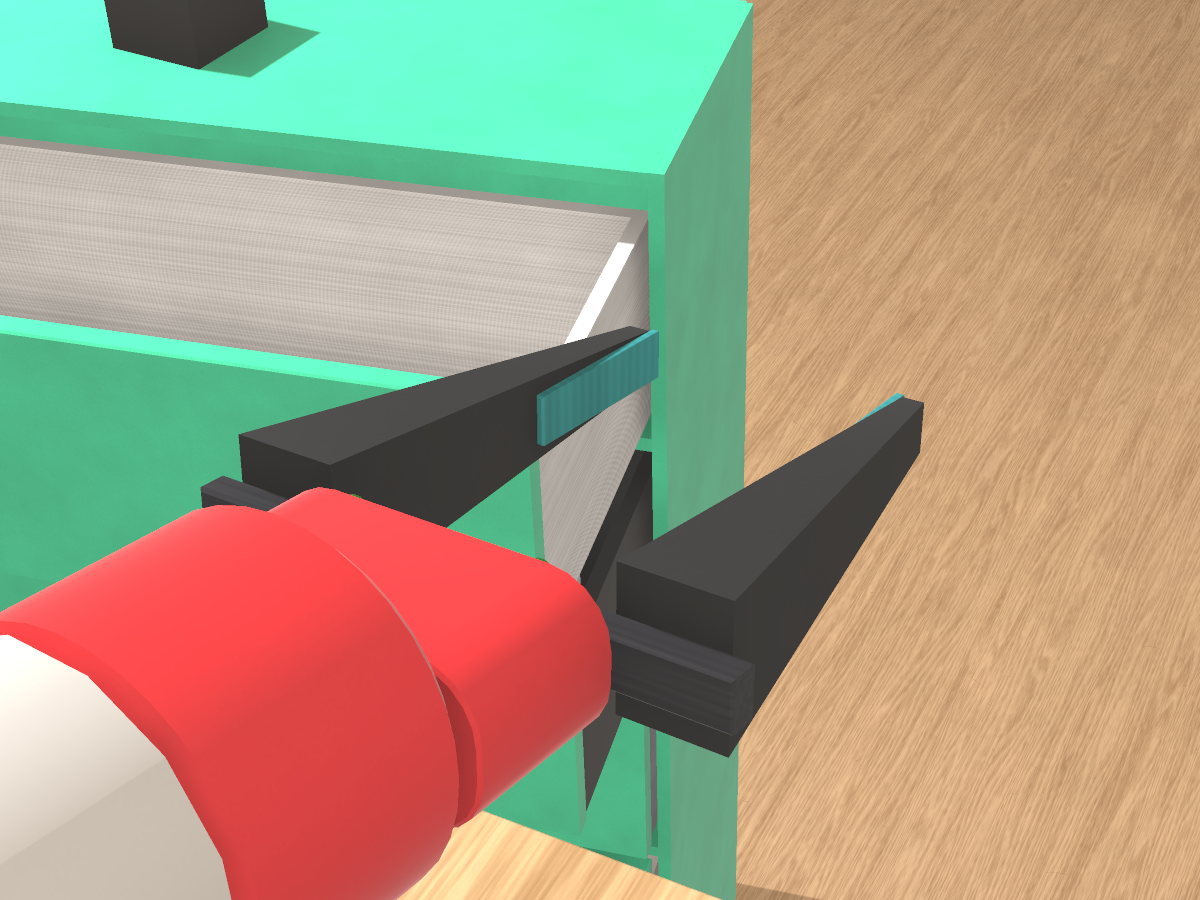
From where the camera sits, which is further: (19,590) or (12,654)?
(19,590)

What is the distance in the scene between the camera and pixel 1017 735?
1.625m

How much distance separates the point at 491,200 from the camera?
93.1cm

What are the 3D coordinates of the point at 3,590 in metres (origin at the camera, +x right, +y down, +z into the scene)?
(-0.293, 0.069, 0.959)

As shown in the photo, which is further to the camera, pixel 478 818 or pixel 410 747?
pixel 478 818

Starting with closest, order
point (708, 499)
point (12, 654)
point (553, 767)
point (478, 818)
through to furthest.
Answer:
point (12, 654)
point (478, 818)
point (553, 767)
point (708, 499)

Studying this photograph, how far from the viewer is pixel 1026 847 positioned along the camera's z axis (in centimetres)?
152.7

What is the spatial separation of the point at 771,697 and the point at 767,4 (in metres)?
1.425

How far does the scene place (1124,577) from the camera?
178.1 cm

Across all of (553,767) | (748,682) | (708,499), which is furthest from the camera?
(708,499)

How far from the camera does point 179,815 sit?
8.35 inches

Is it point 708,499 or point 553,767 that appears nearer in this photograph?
point 553,767

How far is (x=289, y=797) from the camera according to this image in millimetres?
222

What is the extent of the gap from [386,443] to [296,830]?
97mm

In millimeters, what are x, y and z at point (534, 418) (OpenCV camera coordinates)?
(-12, -6, 343)

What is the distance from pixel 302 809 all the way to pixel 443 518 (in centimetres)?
10.8

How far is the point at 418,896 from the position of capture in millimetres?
667

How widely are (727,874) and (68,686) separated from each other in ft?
3.944

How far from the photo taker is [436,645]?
0.251 m

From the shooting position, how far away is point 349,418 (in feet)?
1.040

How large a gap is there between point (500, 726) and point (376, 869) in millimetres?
25

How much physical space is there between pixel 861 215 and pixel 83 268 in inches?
56.30

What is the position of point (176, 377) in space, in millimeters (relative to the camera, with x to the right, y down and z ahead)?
(-171, -29, 790)
